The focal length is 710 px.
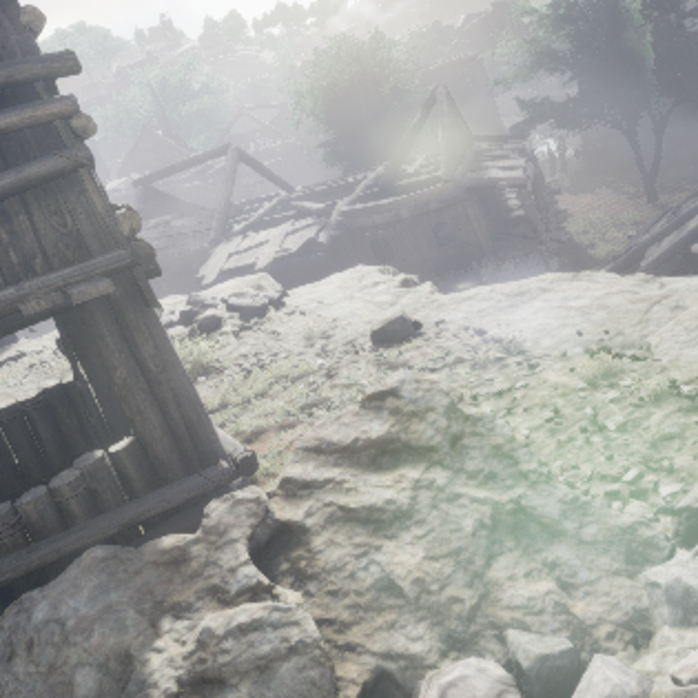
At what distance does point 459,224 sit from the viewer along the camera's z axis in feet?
80.5

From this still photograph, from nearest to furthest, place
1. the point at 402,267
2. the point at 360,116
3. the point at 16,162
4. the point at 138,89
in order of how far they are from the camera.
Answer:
the point at 16,162, the point at 402,267, the point at 360,116, the point at 138,89

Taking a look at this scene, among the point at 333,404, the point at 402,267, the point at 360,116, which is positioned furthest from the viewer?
the point at 360,116

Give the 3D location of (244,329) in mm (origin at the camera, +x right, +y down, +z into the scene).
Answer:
(-1864, -489, 14017)

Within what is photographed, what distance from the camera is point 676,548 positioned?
530 cm

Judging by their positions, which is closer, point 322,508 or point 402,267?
point 322,508

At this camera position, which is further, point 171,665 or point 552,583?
point 171,665

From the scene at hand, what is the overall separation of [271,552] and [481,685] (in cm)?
199

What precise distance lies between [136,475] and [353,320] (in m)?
5.93

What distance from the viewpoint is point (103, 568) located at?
635 centimetres

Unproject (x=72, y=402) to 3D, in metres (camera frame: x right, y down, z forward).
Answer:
(-3.65, 0.59, 10.70)

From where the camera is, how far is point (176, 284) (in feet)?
93.6

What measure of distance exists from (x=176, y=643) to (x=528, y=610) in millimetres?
2466

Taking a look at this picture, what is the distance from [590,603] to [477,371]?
4.69 m

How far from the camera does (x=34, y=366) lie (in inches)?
656

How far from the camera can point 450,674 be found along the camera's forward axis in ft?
14.5

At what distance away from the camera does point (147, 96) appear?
2239 inches

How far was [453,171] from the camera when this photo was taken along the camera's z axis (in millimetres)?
24160

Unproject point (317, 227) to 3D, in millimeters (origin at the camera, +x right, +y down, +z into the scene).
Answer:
(-1001, -4405, 25116)

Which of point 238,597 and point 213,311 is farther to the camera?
point 213,311

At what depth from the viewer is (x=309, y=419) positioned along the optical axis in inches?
369

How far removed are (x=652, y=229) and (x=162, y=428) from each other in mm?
25638

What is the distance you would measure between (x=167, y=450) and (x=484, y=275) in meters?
17.1
